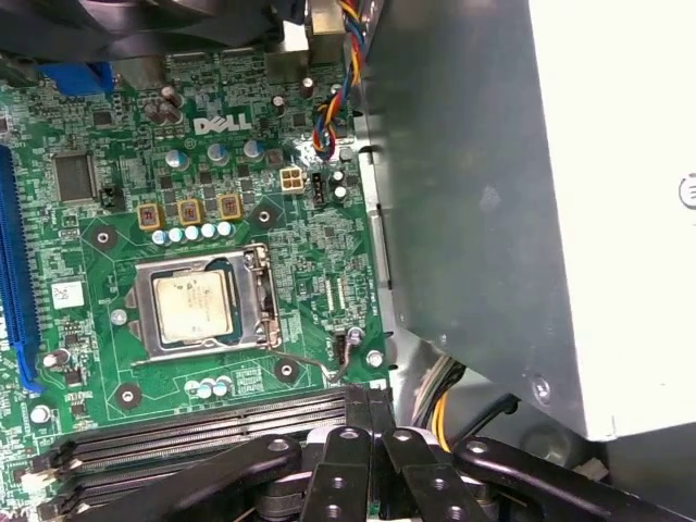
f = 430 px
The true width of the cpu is 3.4 centimetres.
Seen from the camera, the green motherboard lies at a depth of 20.1 centimetres.
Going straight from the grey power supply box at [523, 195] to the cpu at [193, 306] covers 16.1 centimetres.
